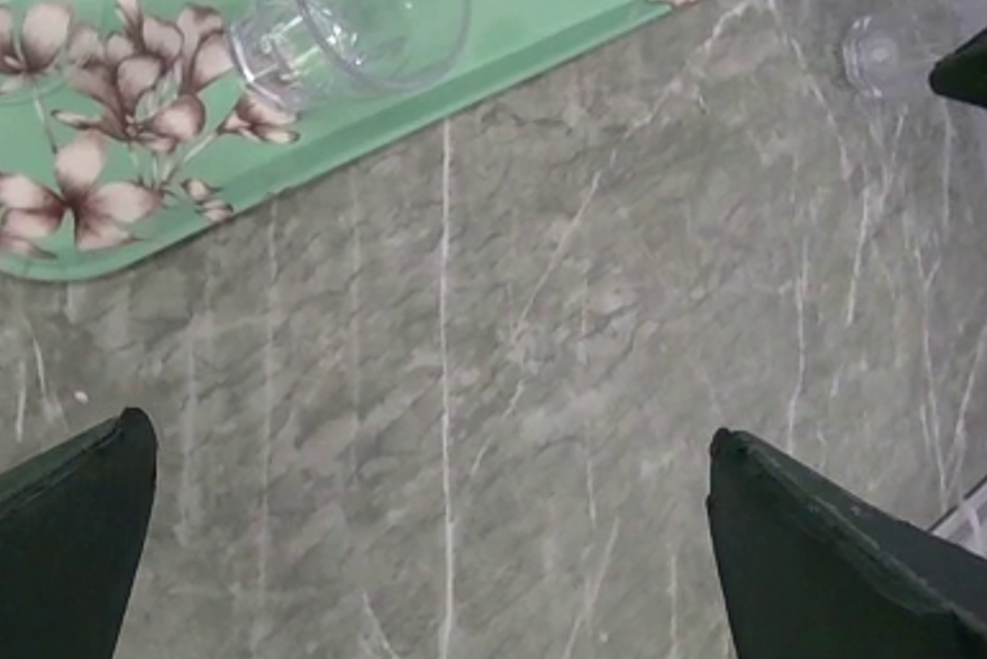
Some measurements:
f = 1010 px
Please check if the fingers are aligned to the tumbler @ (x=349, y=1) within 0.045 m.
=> No.
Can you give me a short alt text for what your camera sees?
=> A floral green tray holding clear glassware sits at the edge of a grey marbled surface, with dark gripper fingers in view.
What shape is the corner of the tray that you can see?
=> The tray's visible corner is rounded.
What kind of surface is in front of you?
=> Grey marble-patterned surface with white veins
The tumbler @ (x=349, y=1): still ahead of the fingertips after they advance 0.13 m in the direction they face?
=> Yes.
